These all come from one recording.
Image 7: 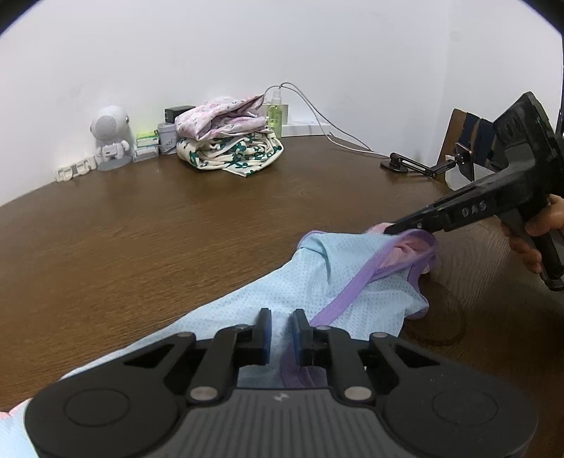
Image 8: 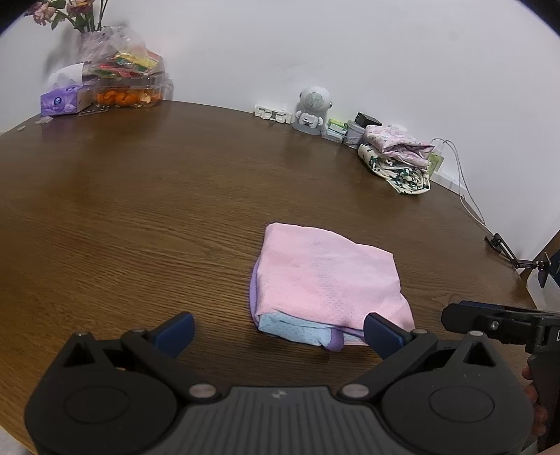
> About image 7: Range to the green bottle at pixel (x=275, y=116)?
Roughly 21.4 in from the viewpoint.
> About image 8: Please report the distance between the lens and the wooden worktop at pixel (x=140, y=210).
About 10.3 in from the camera.
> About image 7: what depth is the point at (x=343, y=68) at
Depth: 24.9 in.
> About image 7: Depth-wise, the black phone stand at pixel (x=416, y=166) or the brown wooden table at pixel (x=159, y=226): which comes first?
That would be the brown wooden table.
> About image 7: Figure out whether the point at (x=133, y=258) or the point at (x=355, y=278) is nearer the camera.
Closer: the point at (x=355, y=278)
